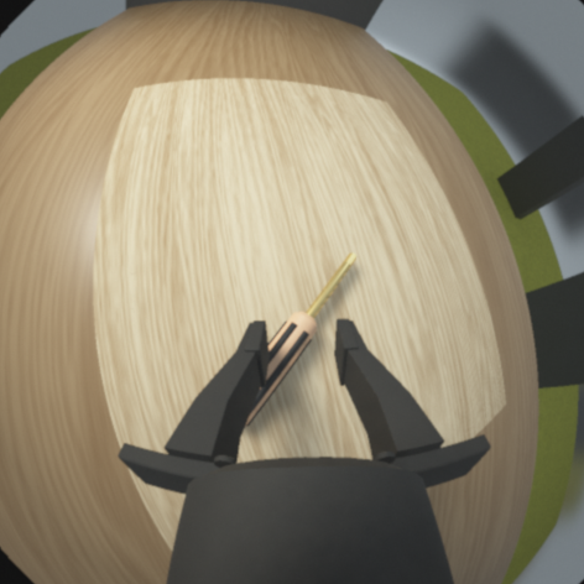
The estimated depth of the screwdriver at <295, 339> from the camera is 13.5cm.
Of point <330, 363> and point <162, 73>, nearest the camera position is point <330, 363>.
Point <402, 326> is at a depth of 17.7cm.
